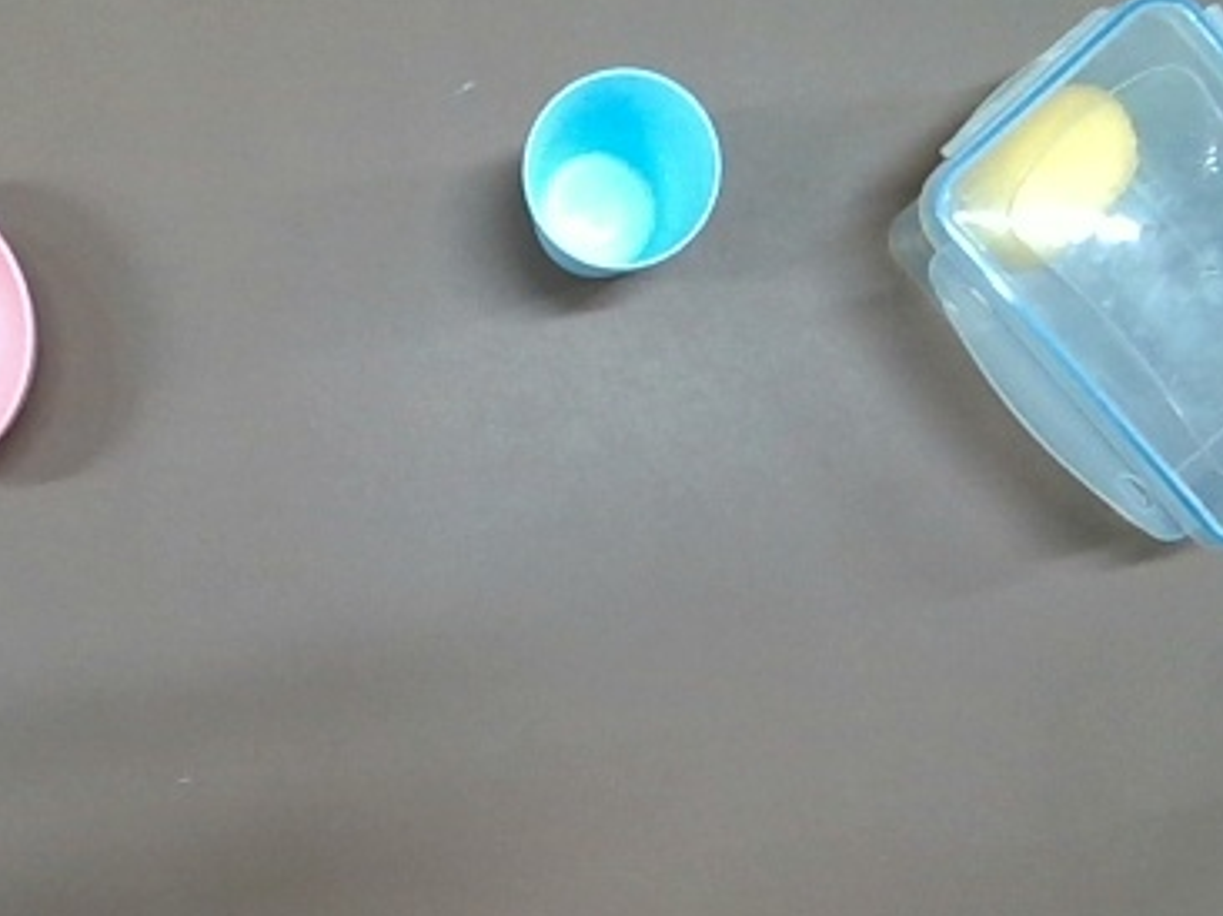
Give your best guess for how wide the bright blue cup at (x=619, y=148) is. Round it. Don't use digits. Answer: eight centimetres
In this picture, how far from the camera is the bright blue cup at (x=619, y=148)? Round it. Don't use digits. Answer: fifty-six centimetres
